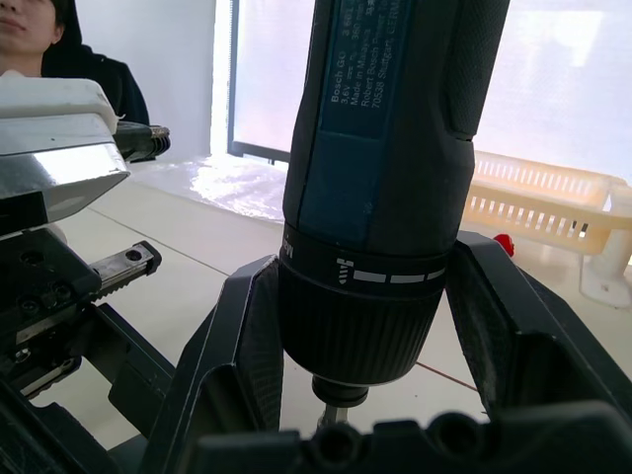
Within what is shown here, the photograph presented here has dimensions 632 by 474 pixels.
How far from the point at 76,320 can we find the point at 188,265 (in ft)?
0.750

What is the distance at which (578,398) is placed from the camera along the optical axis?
0.204ft

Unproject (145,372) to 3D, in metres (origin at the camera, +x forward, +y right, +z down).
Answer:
(0.126, -0.055, 0.045)

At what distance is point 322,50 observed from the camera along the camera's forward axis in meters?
0.072

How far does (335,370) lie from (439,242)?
3.8 cm

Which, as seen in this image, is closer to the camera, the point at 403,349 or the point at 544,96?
the point at 403,349

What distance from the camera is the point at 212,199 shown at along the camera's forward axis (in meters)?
0.527

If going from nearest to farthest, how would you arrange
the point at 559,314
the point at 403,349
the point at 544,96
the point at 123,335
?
the point at 559,314, the point at 403,349, the point at 123,335, the point at 544,96

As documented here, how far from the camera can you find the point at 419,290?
82 mm

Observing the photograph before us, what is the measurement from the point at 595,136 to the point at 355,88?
0.818 m

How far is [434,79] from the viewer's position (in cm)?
6.8

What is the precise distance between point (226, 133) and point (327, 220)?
3.261 ft

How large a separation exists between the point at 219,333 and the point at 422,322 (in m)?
0.046

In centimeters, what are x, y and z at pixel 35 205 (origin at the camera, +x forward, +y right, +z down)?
(8.9, -6.4, -0.7)

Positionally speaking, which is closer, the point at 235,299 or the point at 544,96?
the point at 235,299

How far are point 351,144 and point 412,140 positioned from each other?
0.011 m

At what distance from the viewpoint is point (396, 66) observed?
6.7 centimetres

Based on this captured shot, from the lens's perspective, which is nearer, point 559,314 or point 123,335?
point 559,314

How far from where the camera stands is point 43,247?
0.124 metres

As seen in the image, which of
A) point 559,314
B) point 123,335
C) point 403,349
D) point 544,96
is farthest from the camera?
point 544,96

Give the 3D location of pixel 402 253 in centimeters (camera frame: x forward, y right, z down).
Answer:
(7.7, 1.8, 0.4)

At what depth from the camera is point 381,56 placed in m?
0.067

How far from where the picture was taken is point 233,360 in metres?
0.063
